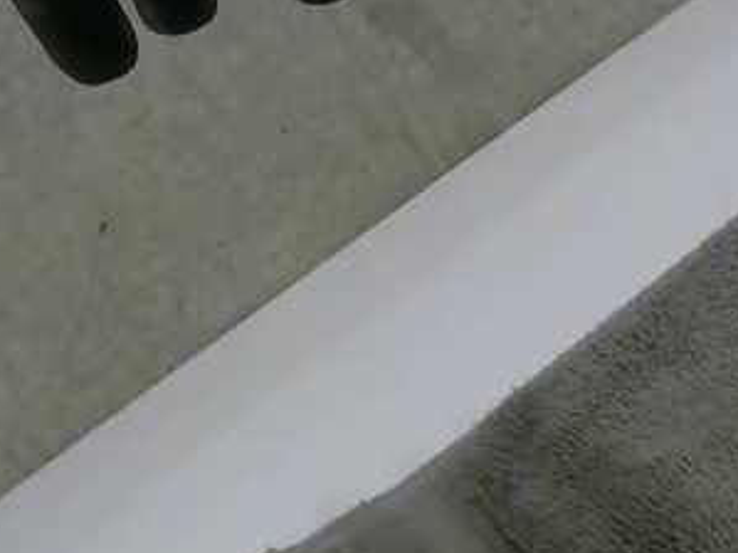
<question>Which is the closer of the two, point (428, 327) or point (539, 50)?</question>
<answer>point (428, 327)</answer>
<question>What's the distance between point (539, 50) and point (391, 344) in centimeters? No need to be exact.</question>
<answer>30 centimeters</answer>
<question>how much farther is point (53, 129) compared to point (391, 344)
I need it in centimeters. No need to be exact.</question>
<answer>12 centimeters</answer>
